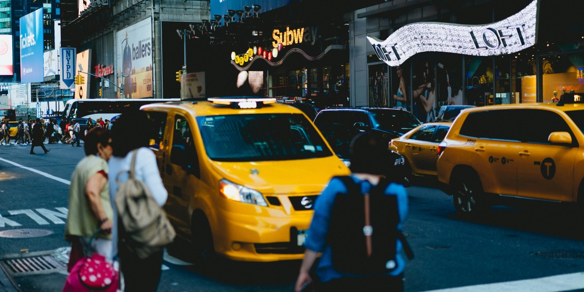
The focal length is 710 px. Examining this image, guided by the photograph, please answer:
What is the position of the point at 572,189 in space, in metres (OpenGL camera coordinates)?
(3.69, -0.57, -9.30)

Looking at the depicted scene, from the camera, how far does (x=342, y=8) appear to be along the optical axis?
1367 inches

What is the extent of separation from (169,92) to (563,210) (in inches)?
2743

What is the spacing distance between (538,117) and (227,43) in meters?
38.4

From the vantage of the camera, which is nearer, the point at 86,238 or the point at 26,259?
the point at 86,238

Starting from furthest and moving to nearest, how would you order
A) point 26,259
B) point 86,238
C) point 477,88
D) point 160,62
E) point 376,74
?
point 160,62 > point 376,74 > point 477,88 > point 26,259 > point 86,238

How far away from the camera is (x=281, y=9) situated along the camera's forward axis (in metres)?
41.7

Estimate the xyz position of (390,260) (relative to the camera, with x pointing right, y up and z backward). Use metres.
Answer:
(0.49, -0.58, -3.55)

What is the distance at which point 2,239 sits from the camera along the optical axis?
974cm

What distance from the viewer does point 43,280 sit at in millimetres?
7262

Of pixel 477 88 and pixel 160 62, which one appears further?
pixel 160 62

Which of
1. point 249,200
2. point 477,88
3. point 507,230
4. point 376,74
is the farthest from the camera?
point 376,74

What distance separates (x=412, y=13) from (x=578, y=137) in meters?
21.1

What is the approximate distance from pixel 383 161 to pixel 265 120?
4.75m

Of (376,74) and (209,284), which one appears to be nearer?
(209,284)

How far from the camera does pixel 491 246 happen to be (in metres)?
8.77

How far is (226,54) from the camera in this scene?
164 ft

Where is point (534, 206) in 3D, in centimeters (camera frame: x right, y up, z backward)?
(338, -84, -984)

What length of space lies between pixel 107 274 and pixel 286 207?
8.59 ft

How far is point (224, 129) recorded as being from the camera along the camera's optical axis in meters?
7.99

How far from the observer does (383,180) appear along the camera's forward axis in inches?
140

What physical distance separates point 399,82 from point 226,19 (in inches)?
643

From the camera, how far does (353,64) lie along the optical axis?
34312 mm
